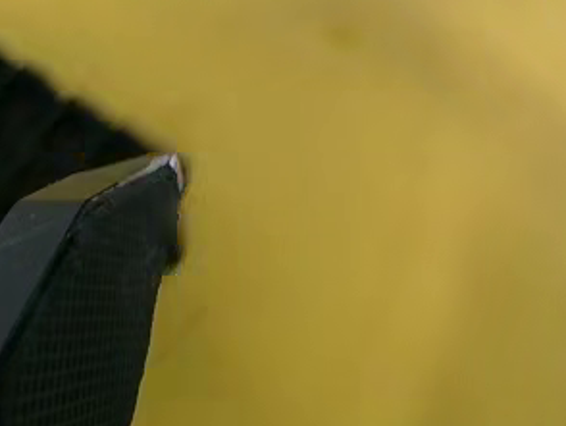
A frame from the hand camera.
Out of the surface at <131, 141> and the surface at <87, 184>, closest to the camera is the surface at <87, 184>.
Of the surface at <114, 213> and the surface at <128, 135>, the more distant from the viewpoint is the surface at <128, 135>.
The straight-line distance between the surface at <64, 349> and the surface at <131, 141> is 6.6 inches.
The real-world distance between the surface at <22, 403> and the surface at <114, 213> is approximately 0.9 inches.
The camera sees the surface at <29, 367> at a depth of 2.5 inches.
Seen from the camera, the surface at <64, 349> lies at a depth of 2.7 inches.
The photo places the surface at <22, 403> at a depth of 2.5 inches.
